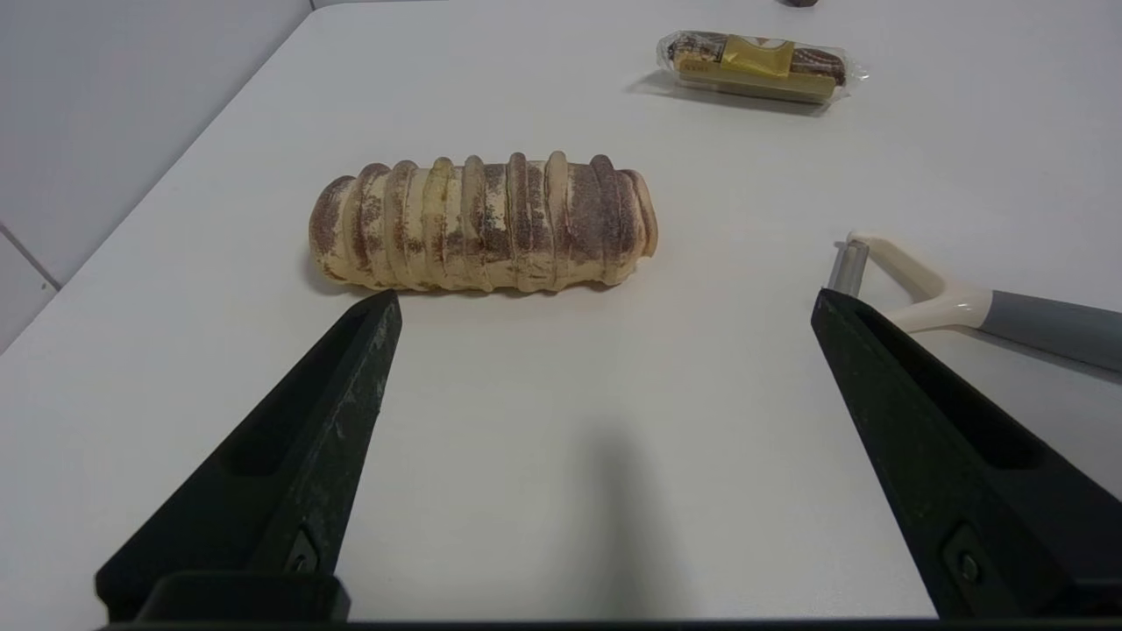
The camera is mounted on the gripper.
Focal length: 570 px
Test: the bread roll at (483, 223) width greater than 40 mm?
yes

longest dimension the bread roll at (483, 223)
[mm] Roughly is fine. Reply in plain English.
Looks like 172 mm.

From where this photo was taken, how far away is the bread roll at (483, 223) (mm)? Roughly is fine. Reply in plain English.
It's roughly 264 mm from the lens.

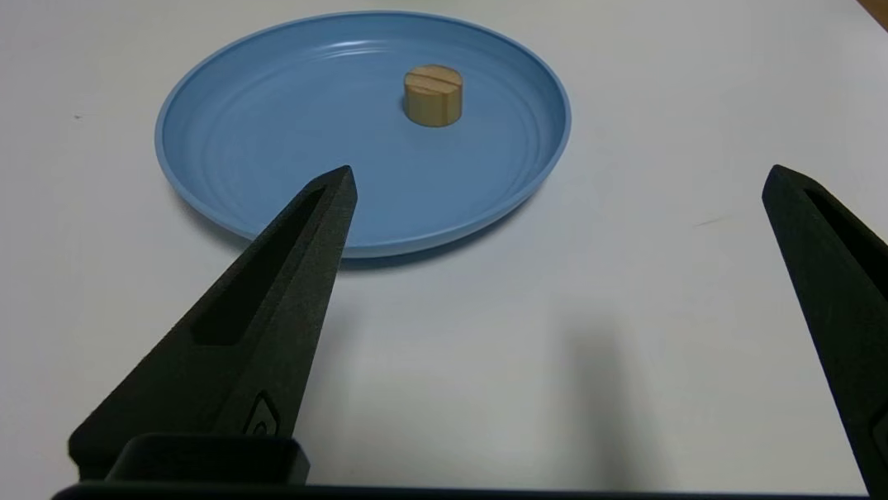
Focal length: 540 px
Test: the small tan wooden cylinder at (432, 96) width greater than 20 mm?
yes

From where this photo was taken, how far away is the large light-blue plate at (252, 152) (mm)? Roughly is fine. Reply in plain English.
It's roughly 267 mm from the lens.

